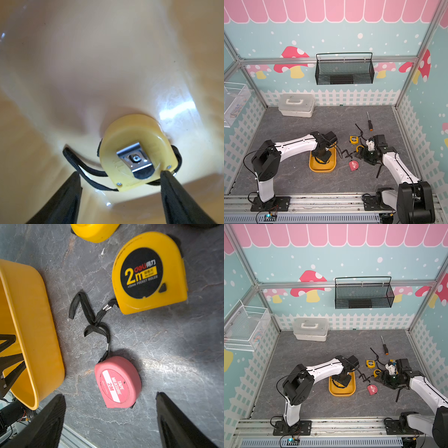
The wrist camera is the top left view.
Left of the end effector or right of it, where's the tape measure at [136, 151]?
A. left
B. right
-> B
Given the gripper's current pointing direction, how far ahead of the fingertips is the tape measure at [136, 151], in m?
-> 0.006 m
